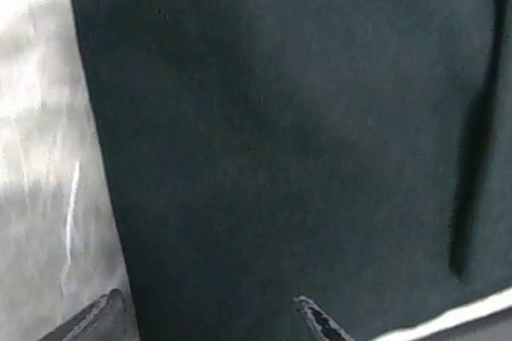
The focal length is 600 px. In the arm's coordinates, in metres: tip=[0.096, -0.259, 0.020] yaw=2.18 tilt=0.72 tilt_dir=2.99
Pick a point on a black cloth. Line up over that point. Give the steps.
Black cloth: at (385, 89)
Spot straight below the gripper: (181, 290)
Error right in the image ≈ 0.064 m
Error up in the image ≈ 0.048 m
Image right, in the arm's axes = (cos(yaw), sin(yaw)) = (cos(2.18), sin(2.18)) = (-0.572, 0.820)
Image up, in the arm's axes = (-sin(yaw), cos(yaw)) = (-0.820, -0.572)
Move = error right × image right + error up × image up = 0.064 × (-0.572, 0.820) + 0.048 × (-0.820, -0.572) = (-0.076, 0.025) m
New position = tip + move = (0.096, -0.259) + (-0.076, 0.025) = (0.020, -0.234) m
Length of the move = √((-0.076)² + 0.025²) = 0.080 m
Lined up before the move (within 0.02 m)? 0.080 ≥ 0.02, so no
